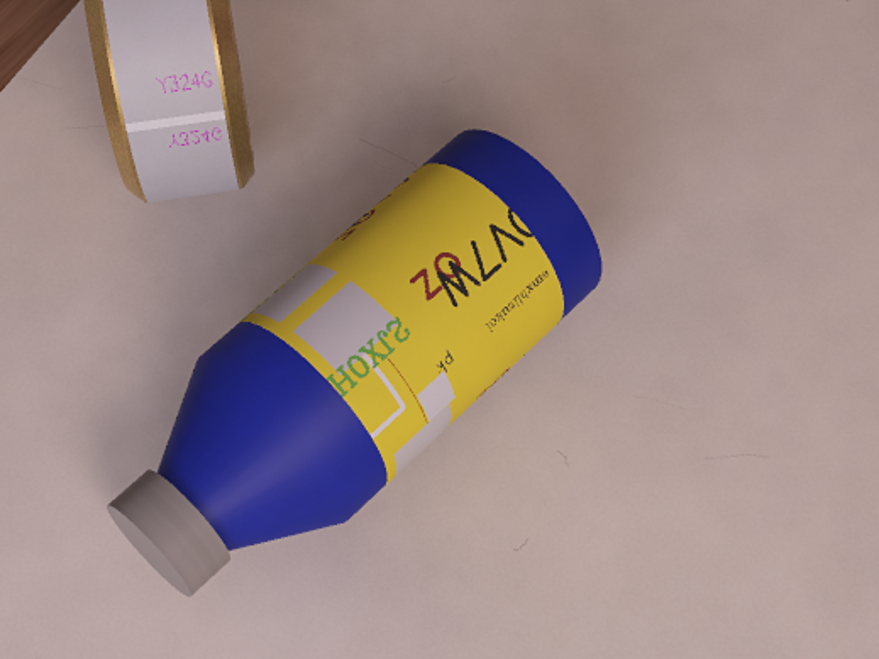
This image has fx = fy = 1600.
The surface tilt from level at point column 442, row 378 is 59°.
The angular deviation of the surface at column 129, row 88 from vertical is 36°.
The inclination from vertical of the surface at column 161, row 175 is 2°.
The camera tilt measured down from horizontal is 61°.
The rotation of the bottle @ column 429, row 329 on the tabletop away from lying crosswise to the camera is 46°.
